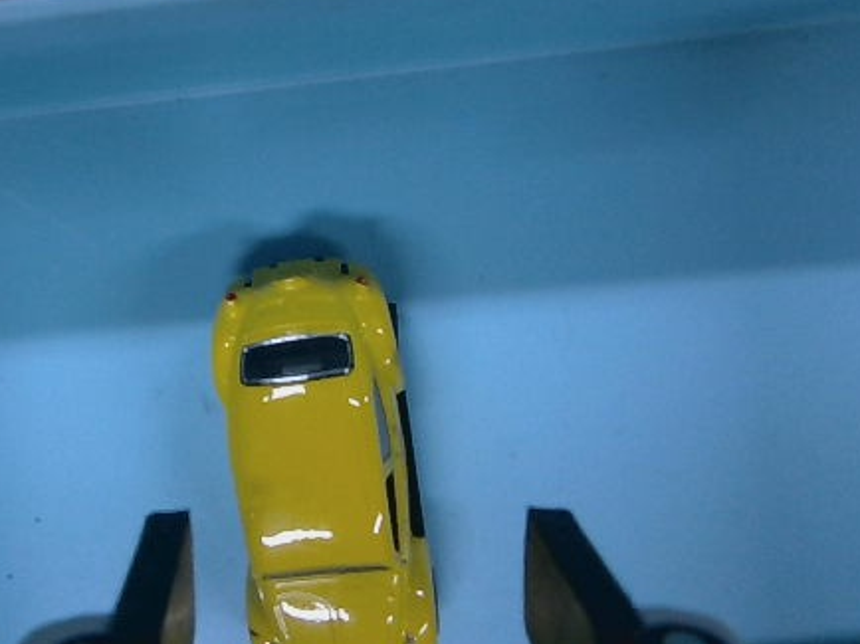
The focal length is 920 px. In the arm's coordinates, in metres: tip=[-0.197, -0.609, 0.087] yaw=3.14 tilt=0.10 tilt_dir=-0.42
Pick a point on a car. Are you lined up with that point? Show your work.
Car: pixel (310, 377)
Going straight down, the gripper lands at: (364, 473)
Error right in the picture ≈ -0.012 m
Error up in the picture ≈ 0.021 m
Picture right, in the arm's axes = (cos(yaw), sin(yaw)) = (cos(3.14), sin(3.14)) = (-1.000, 0.002)
Picture up, in the arm's axes = (-sin(yaw), cos(yaw)) = (-0.002, -1.000)
Move = error right × picture right + error up × picture up = -0.012 × (-1.000, 0.002) + 0.021 × (-0.002, -1.000) = (0.012, -0.021) m
Goal = tip + move = (-0.197, -0.609) + (0.012, -0.021) = (-0.185, -0.630) m
Distance to move = √(0.012² + (-0.021)²) = 0.024 m
Lined up (within 0.02 m)? 0.024 ≥ 0.02, so no
